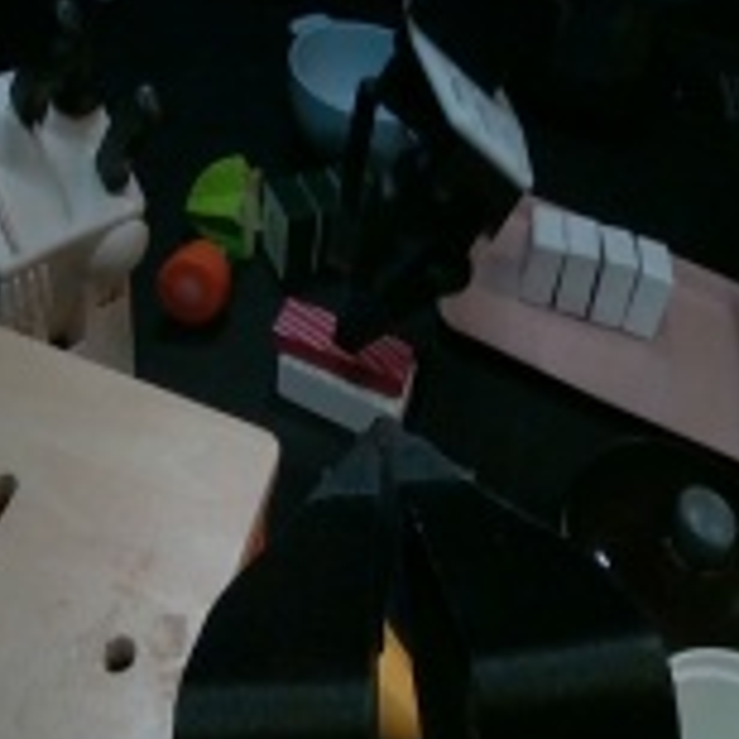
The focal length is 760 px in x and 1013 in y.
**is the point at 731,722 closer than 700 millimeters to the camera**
yes

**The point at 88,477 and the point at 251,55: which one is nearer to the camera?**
the point at 88,477

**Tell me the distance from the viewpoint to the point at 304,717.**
71 millimeters

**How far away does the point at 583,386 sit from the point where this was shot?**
457 millimeters

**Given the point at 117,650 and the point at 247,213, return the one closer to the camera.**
the point at 117,650

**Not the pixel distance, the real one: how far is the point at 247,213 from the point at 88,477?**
261 millimeters

